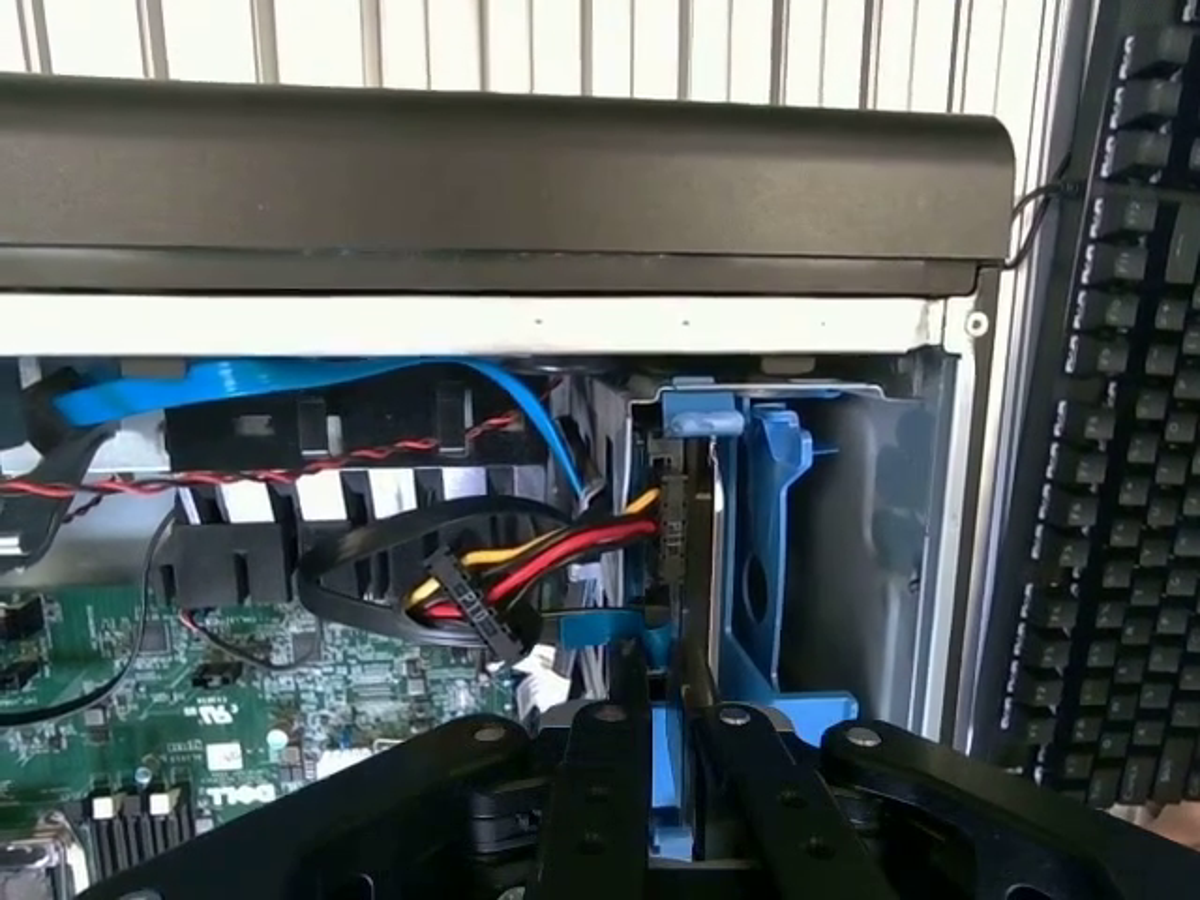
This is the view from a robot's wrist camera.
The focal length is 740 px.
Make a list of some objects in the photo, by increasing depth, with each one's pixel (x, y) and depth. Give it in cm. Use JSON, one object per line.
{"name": "blue SATA cable", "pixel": [205, 381], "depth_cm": 14.3}
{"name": "blue plastic drive bracket", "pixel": [779, 452], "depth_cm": 18.6}
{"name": "green motherboard", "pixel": [199, 726], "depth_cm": 30.3}
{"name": "black keyboard", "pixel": [1090, 687], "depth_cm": 34.1}

